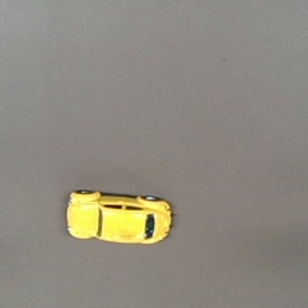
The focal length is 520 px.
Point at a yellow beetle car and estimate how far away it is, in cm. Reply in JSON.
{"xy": [119, 217], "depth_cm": 50.8}
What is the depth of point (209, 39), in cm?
50.5
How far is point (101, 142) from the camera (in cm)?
52.9
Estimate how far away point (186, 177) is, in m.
0.53
